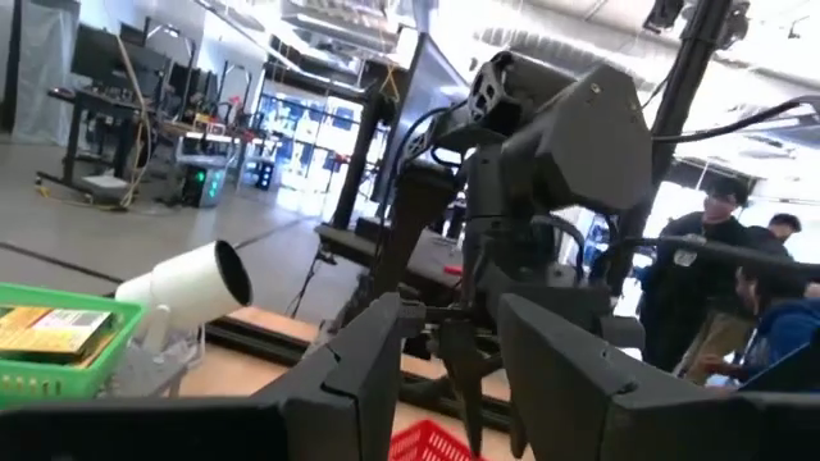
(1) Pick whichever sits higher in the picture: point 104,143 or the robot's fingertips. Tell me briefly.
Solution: Point 104,143 is higher in the picture.
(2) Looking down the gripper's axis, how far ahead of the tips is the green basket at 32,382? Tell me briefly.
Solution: 126 millimetres forward.
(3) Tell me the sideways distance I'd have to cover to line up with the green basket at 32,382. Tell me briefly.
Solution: Approximately 264 millimetres left.
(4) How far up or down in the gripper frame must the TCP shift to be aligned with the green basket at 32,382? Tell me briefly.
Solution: Approximately 130 millimetres down.
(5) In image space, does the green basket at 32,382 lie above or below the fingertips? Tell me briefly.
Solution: In the picture, the green basket at 32,382 is below the fingertips.
